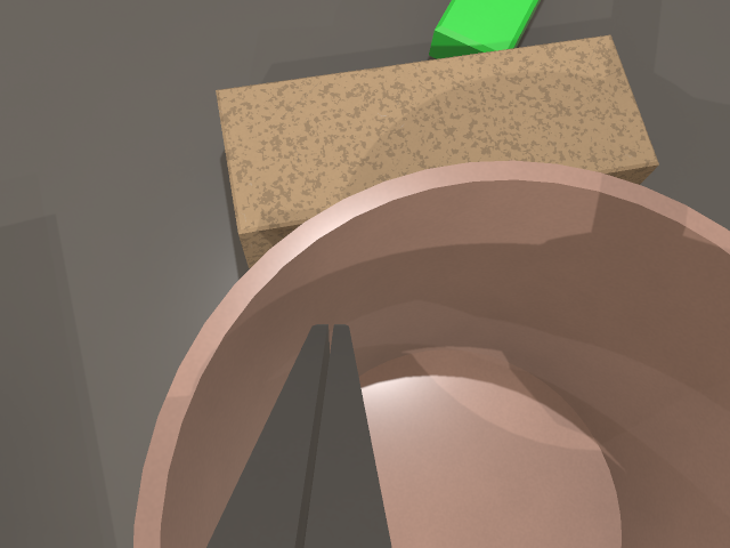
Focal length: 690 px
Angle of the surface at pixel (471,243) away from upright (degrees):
10
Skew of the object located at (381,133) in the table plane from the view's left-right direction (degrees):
12
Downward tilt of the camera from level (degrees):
71
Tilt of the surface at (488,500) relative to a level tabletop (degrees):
0
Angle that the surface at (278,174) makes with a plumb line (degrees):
90
